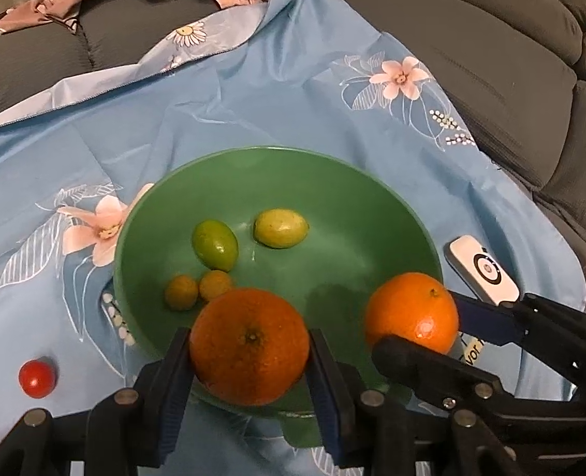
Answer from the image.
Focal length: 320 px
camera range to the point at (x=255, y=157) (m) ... 0.255
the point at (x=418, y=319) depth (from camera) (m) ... 0.117
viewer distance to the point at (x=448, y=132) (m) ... 0.475
